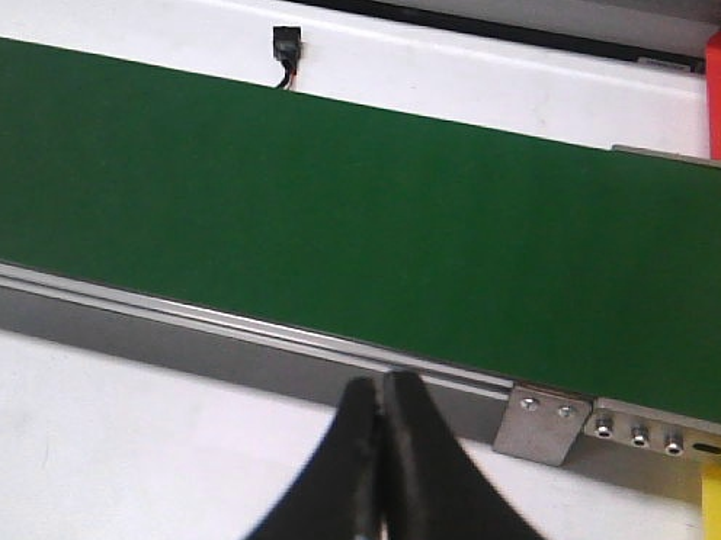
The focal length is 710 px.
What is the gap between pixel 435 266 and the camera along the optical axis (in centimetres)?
33.7

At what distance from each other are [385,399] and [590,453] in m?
0.28

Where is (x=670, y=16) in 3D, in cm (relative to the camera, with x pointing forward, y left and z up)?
(49.2, -21.8, 17.8)

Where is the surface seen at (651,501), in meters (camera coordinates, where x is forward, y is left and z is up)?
(0.343, -0.138, -0.109)

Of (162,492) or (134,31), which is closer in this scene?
(162,492)

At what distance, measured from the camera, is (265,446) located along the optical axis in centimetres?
36.0

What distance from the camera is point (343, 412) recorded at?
99 mm

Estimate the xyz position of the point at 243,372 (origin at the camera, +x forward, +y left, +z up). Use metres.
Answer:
(0.363, 0.058, -0.051)

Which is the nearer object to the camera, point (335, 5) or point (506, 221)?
point (506, 221)

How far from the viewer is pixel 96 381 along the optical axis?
1.248 feet

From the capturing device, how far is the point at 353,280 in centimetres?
33.2

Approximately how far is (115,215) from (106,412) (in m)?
0.10

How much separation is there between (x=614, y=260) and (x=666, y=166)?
7.3cm

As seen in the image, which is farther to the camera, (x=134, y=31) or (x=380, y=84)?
(x=134, y=31)

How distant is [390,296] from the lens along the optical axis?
1.074 feet

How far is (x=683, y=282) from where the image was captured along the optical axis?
333 millimetres

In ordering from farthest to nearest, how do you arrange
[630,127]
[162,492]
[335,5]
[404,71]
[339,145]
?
[335,5] > [404,71] > [630,127] > [339,145] > [162,492]

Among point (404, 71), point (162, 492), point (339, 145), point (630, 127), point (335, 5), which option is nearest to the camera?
point (162, 492)

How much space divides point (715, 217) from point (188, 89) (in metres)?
0.29

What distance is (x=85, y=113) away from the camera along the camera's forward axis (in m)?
0.40

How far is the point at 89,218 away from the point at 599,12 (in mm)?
382

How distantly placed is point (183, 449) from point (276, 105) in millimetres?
189

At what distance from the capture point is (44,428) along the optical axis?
36.6cm
